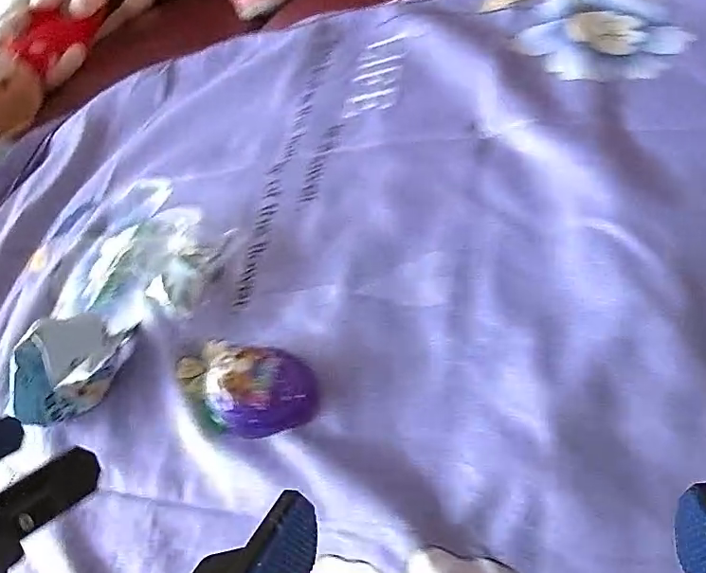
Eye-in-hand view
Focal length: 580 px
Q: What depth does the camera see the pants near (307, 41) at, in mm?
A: not in frame
Q: distance from the point at (481, 358) to the point at (608, 256), in mm?
A: 81
Q: Locate any egg wrapper with one point.
A: (258, 389)
